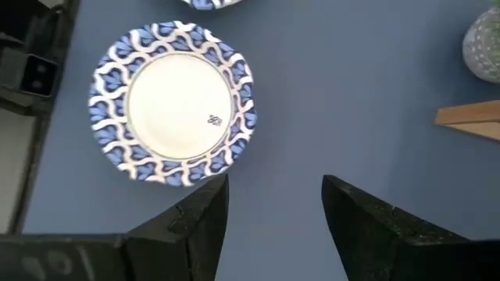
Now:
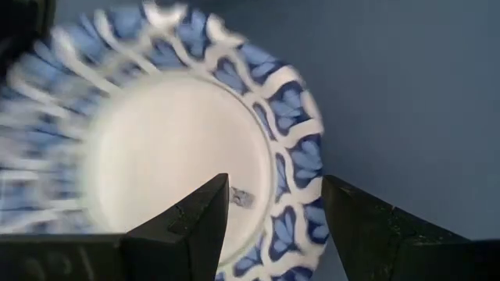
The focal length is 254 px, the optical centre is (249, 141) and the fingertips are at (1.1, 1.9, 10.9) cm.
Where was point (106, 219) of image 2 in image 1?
[136, 132]
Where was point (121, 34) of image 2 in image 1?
[162, 33]
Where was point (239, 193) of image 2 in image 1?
[214, 118]
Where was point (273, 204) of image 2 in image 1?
[231, 121]
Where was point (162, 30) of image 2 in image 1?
[183, 32]
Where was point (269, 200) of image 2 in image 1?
[230, 120]
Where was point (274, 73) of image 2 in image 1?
[233, 55]
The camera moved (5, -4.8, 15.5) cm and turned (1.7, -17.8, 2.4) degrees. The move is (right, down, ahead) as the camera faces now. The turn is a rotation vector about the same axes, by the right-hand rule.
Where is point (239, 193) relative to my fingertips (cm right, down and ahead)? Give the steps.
Match in image 1: (214, 118)
Lens distortion: small
Without the rotation = (214, 118) rotated by (-1.7, 17.8, -2.4) degrees = (293, 125)
Shift in y = 125 - 193 = -68 px
Pixels from centre = 125 - 141 = -16 px
Depth = (focal length * move down - pixels from centre * move ahead) / shift = (254 * (-4.8) - (-16) * 15.5) / (-68) = (-1219.2 - (-248)) / (-68) = -971.2 / (-68) = 14.3 cm
Right of the camera = (x - centre x) * depth / focal length = (239 - 249) * 14.3 / 254 = -0.6 cm
Down from the camera = (y - centre y) * depth / focal length = (193 - 141) * 14.3 / 254 = 2.9 cm
From the fingertips = (right, down, depth) - fingertips = (-0.6, 2.9, 14.3) - (1.1, 1.9, 10.9) = (-1.7, 1.0, 3.4) cm
Between the fingers? no
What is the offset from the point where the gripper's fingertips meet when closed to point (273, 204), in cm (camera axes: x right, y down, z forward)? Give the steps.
Match in image 1: (231, 121)
Lens distortion: small
Without the rotation = (231, 121) rotated by (-1.7, 17.8, -2.4) degrees = (310, 127)
Shift in y = 127 - 204 = -77 px
Pixels from centre = 127 - 141 = -14 px
Depth = (focal length * move down - pixels from centre * move ahead) / shift = (254 * (-4.8) - (-14) * 15.5) / (-77) = (-1219.2 - (-217)) / (-77) = -1002.2 / (-77) = 13.0 cm
Right of the camera = (x - centre x) * depth / focal length = (273 - 249) * 13.0 / 254 = 1.2 cm
Down from the camera = (y - centre y) * depth / focal length = (204 - 141) * 13.0 / 254 = 3.2 cm
From the fingertips = (right, down, depth) - fingertips = (1.2, 3.2, 13.0) - (1.1, 1.9, 10.9) = (0.1, 1.3, 2.1) cm
Between the fingers? no
